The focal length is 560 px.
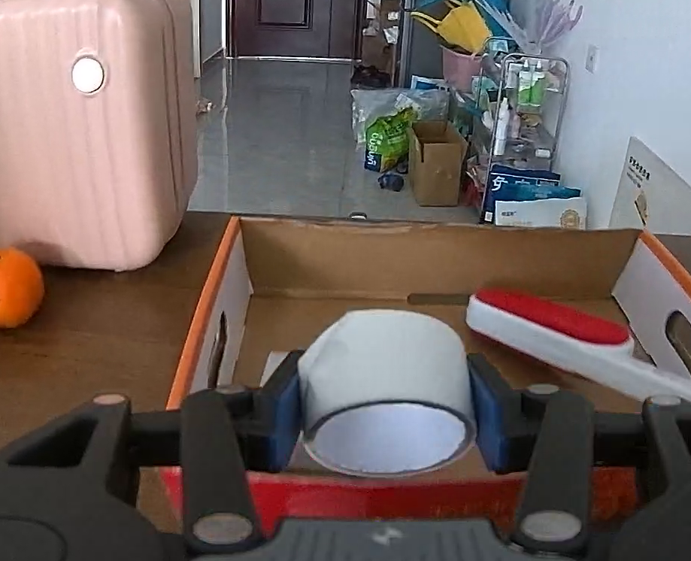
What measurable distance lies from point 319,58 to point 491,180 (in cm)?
308.3

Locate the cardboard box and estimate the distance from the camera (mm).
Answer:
(432, 256), 432 mm

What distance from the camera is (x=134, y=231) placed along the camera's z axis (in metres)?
0.431

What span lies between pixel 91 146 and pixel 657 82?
1.373 metres

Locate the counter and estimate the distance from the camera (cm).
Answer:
[109, 328], 40.9 cm

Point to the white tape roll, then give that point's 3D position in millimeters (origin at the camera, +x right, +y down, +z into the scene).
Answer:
(387,388), at (9, 23, 120)

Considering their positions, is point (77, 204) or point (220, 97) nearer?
point (77, 204)

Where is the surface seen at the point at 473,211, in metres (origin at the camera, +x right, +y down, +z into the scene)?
(0.512, -0.273, 2.206)

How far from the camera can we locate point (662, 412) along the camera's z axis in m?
0.087

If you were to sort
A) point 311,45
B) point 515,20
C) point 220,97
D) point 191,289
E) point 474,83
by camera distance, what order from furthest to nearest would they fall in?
point 311,45, point 220,97, point 515,20, point 474,83, point 191,289

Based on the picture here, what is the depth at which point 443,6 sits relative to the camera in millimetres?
2554

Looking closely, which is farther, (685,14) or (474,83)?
(474,83)

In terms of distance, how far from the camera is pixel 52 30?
0.333 m

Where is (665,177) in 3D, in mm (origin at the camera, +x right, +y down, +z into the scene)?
(778, -238, 1195)

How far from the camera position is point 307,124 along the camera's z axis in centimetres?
318.5

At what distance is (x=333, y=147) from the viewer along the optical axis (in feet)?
9.505

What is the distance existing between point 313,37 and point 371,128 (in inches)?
93.55

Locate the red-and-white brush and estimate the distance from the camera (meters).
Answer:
(568, 343), 0.326 meters

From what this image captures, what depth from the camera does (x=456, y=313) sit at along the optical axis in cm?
43.9

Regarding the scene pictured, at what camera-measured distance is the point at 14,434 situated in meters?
0.313

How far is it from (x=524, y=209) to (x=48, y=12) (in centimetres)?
157.1
